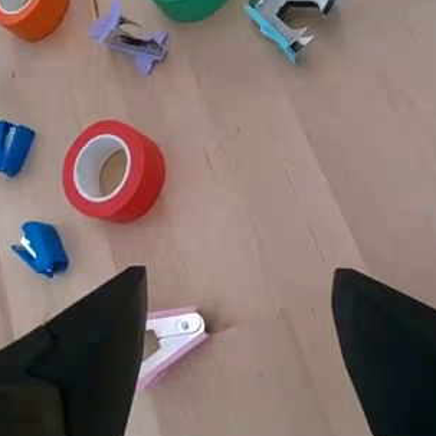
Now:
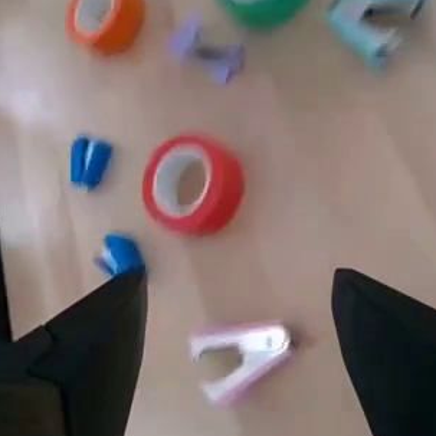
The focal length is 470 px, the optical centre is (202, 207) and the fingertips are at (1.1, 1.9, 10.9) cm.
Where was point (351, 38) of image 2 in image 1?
[269, 32]
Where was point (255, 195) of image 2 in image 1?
[175, 183]
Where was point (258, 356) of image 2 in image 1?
[174, 340]
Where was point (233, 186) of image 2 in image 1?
[154, 174]
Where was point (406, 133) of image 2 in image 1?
[317, 126]
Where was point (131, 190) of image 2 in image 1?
[51, 177]
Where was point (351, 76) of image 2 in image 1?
[268, 71]
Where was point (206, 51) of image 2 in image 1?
[130, 38]
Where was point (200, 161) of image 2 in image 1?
[122, 149]
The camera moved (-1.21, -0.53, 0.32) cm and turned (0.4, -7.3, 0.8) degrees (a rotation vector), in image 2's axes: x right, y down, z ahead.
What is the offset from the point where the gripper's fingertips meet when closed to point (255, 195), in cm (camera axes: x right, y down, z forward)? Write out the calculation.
Same point in image 1: (175, 183)
Lens distortion: small
Without the rotation = (175, 183) rotated by (-0.4, 7.3, -0.8) degrees = (235, 186)
Parallax in x = 235 - 255 = -20 px
Pixels from centre = 235 - 202 = 33 px
Depth = (focal length * move right - pixels from centre * move ahead) / parallax = (470 * (-1.21) - 33 * 0.32) / (-20) = (-568.7 - 10.56) / (-20) = -579.26 / (-20) = 29.0 cm
Right of the camera = (x - centre x) * depth / focal length = (255 - 202) * 29.0 / 470 = 3.3 cm
Down from the camera = (y - centre y) * depth / focal length = (195 - 207) * 29.0 / 470 = -0.7 cm
From the fingertips = (right, down, depth) - fingertips = (3.3, -0.7, 29.0) - (1.1, 1.9, 10.9) = (2.2, -2.6, 18.1) cm
Is that point where the fingertips would close? no
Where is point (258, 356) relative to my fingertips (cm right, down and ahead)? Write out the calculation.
Same point in image 1: (174, 340)
Lens distortion: small
Without the rotation = (174, 340) rotated by (-0.4, 7.3, -0.8) degrees = (236, 344)
Parallax in x = 236 - 258 = -22 px
Pixels from centre = 236 - 202 = 34 px
Depth = (focal length * move right - pixels from centre * move ahead) / parallax = (470 * (-1.21) - 34 * 0.32) / (-22) = (-568.7 - 10.88) / (-22) = -579.58 / (-22) = 26.3 cm
Right of the camera = (x - centre x) * depth / focal length = (258 - 202) * 26.3 / 470 = 3.1 cm
Down from the camera = (y - centre y) * depth / focal length = (356 - 207) * 26.3 / 470 = 8.3 cm
From the fingertips = (right, down, depth) - fingertips = (3.1, 8.3, 26.3) - (1.1, 1.9, 10.9) = (2.0, 6.4, 15.4) cm
Is that point where the fingertips would close? no
